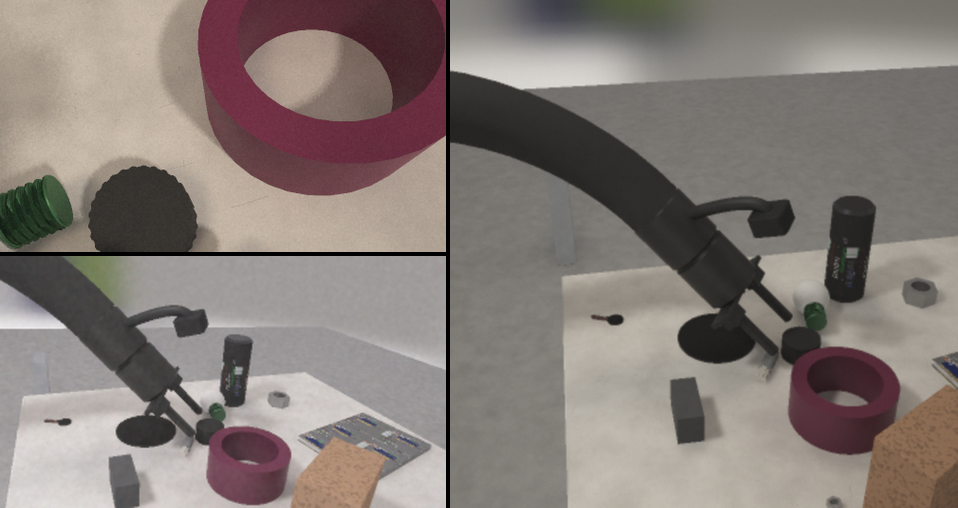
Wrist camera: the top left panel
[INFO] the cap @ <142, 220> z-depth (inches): 5.9
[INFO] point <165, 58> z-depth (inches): 8.3
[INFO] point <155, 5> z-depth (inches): 8.9
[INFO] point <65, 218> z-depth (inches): 6.0
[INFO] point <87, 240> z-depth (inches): 6.7
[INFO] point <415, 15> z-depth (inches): 6.7
